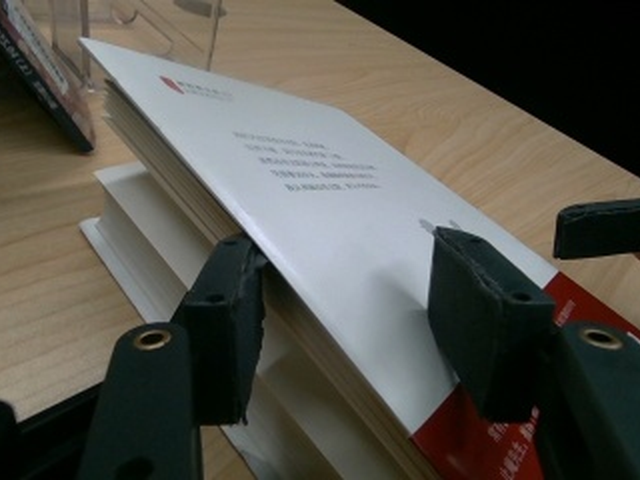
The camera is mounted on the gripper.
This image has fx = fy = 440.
- camera depth of the surface at (209, 121): 13.0 cm.
- distance between the surface at (93, 379) and the surface at (271, 345): 6.6 cm.
- spatial distance the surface at (415, 81) to the surface at (197, 365): 44.0 cm.
- depth reading for the surface at (507, 271): 7.9 cm.
- depth reading for the surface at (83, 321): 14.5 cm.
- nearer item, the surface at (93, 379) vs the surface at (271, 345): The surface at (271, 345).
- distance from camera to the surface at (197, 365): 7.2 cm.
